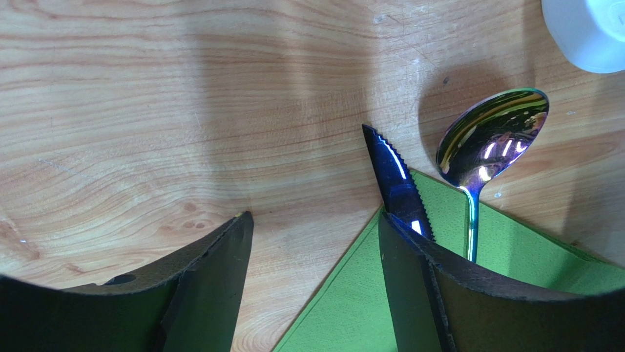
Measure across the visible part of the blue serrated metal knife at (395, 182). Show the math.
Real size ~ 1.5 cm
Endpoints: (379, 189), (411, 177)
Apparent size = sqrt((411 - 379)**2 + (189 - 177)**2) = 34 px
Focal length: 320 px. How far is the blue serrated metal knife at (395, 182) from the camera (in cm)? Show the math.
Distance from the camera = focal length * real size / apparent size = 320 * 1.5 / 34 = 14.1 cm
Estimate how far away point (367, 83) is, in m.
0.121
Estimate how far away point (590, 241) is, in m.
0.168
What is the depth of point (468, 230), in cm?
15.9
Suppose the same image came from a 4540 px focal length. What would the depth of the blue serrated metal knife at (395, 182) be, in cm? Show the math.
Distance from the camera = focal length * real size / apparent size = 4540 * 1.5 / 34 = 200.3 cm
